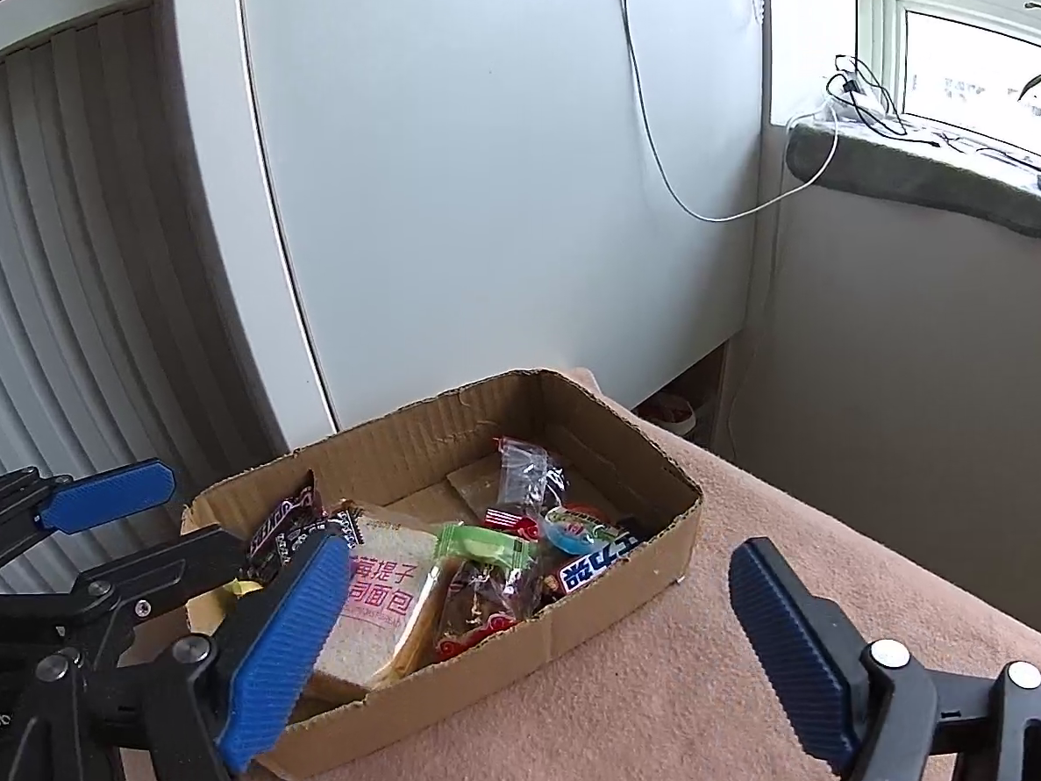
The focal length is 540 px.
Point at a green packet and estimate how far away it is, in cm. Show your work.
Location: (470, 542)
Edges: (437, 539), (534, 556)
Size in the image = √((534 - 437)² + (556 - 539)²) = 98 px
Physical size ≈ 5.1 cm
Distance from the camera = focal length × physical size / size in the image = 540 × 5.1 / 98 = 28.1 cm
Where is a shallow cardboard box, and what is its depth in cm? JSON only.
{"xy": [397, 459], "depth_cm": 34.7}
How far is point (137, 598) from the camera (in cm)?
10.6
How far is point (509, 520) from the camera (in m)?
0.297
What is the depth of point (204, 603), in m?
0.230
